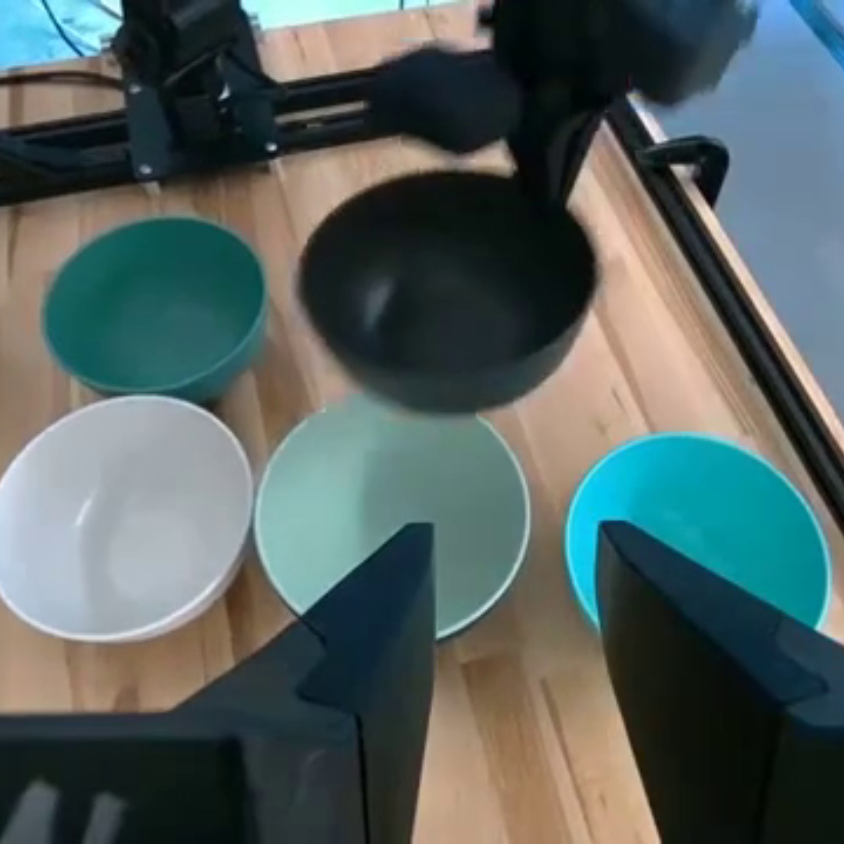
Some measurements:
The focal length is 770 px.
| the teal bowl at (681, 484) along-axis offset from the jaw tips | 34.8 centimeters |
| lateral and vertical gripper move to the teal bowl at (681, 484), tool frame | 13.5 centimeters to the right, 15.1 centimeters down |
